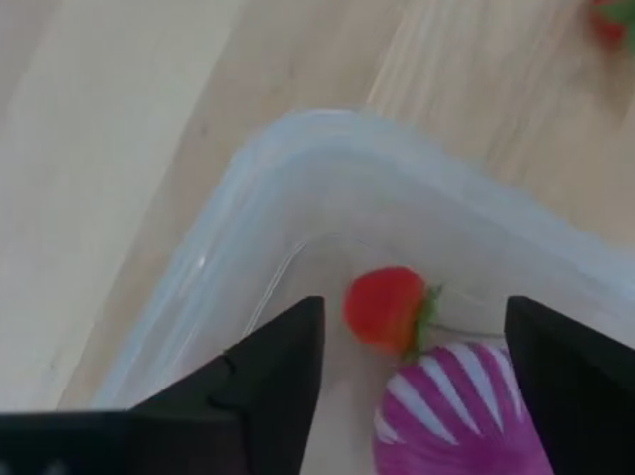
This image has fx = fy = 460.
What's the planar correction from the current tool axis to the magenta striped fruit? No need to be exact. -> 0.01m right, then 0.03m down
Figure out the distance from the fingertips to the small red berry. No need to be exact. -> about 0.04m
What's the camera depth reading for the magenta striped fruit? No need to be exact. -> about 0.12m
